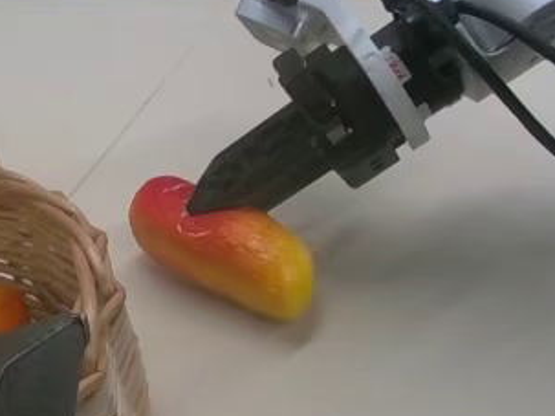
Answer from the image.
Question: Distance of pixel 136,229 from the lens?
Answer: I'd estimate 38.6cm.

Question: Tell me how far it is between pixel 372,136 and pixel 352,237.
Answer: 8.0cm or so.

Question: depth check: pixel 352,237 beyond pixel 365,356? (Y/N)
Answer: Y

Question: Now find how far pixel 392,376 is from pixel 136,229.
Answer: Straight line: 15.7cm.

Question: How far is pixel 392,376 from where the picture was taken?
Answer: The depth is 31.8cm.

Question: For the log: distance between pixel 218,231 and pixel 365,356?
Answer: I'd say 9.3cm.

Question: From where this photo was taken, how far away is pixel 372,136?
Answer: 32.9cm or so.

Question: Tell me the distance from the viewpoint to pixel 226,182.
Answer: Its depth is about 35.9cm.

